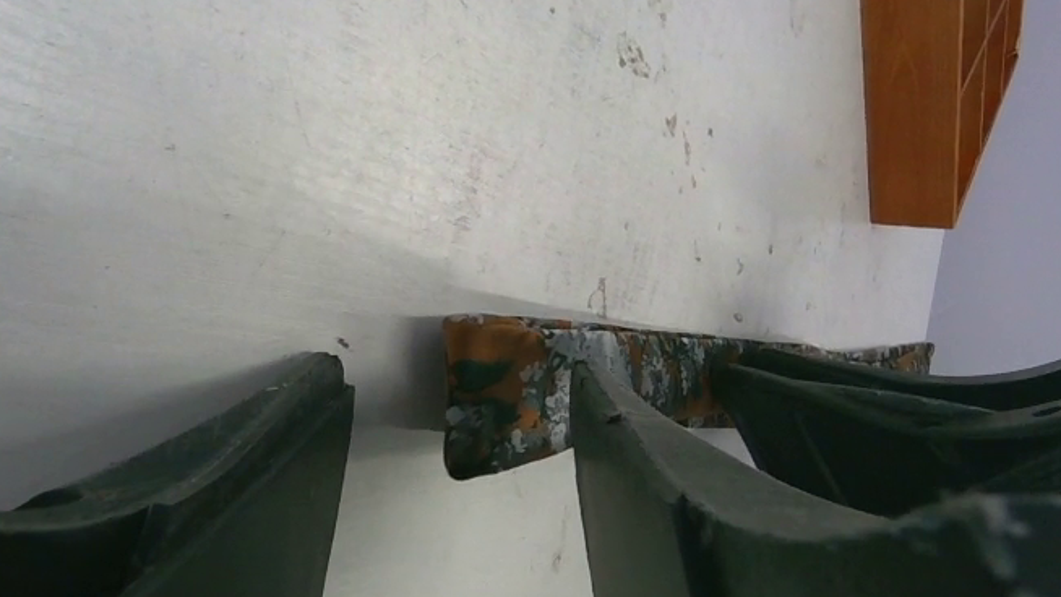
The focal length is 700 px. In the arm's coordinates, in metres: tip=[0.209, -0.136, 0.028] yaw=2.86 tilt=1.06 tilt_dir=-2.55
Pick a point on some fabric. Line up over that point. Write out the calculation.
Fabric: pixel (513, 354)
Spot straight below the gripper: (383, 351)
Error right in the picture ≈ 0.023 m
Error up in the picture ≈ -0.001 m
Picture right, in the arm's axes = (cos(yaw), sin(yaw)) = (cos(2.86), sin(2.86)) = (-0.961, 0.278)
Picture up, in the arm's axes = (-sin(yaw), cos(yaw)) = (-0.278, -0.961)
Move = error right · picture right + error up · picture up = 0.023 · (-0.961, 0.278) + (-0.001) · (-0.278, -0.961) = (-0.022, 0.007) m
Goal = tip + move = (0.209, -0.136) + (-0.022, 0.007) = (0.187, -0.129) m
Distance to move = √((-0.022)² + 0.007²) = 0.023 m
Lined up already (within 0.02 m)? 0.023 ≥ 0.02, so no
